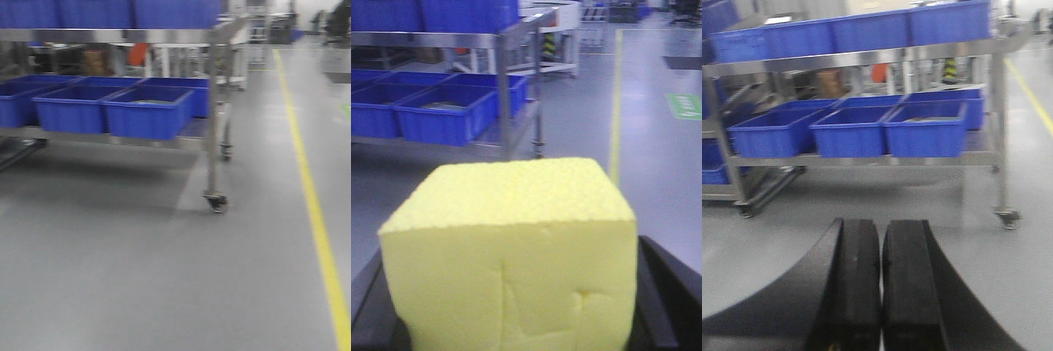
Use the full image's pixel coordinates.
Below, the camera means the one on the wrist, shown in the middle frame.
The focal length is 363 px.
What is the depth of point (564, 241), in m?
0.075
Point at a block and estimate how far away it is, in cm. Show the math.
Position in the image: (517, 248)
Endpoints: (382, 253), (637, 253)
Size in pixels = 637 - 382 = 255 px
Physical size ≈ 5.5 cm
Depth = focal length * physical size / size in pixels = 363 * 5.5 / 255 = 7.8 cm
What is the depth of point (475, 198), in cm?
8.6
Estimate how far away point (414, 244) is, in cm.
7.7
